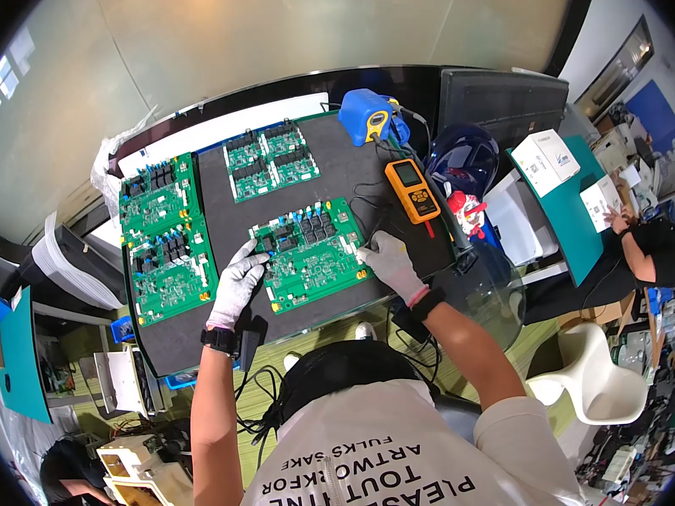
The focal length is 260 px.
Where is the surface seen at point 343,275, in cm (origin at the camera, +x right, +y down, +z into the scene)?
(1.1, 4.1, 46.9)

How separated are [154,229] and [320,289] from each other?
0.376m

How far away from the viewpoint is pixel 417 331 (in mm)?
388

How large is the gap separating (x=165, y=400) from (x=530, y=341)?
2.046 m

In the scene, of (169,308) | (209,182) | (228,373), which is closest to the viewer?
(228,373)

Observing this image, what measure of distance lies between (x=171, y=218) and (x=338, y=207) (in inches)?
13.89

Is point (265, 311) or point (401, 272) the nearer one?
point (401, 272)

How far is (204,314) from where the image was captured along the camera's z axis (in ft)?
1.408

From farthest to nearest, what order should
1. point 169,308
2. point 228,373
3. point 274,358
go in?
1. point 274,358
2. point 169,308
3. point 228,373

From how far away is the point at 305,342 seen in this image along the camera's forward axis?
1.242 m

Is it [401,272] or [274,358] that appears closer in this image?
[401,272]

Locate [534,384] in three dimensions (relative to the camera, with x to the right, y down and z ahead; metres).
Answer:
(1.240, 0.827, 1.122)

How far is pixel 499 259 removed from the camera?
1.019 m

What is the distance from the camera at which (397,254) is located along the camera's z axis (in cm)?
39.2

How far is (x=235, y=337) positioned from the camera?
1.230ft

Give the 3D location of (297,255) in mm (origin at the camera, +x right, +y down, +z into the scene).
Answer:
(-73, 5, 474)

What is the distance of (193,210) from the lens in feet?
1.536

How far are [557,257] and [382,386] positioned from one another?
1.636 metres

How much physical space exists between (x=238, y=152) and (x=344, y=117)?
0.263 metres

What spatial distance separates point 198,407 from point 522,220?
1.317 metres

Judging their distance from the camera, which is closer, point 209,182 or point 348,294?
point 348,294

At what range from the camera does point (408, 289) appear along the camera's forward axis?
37.9 centimetres

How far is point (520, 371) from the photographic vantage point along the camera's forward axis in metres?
1.188
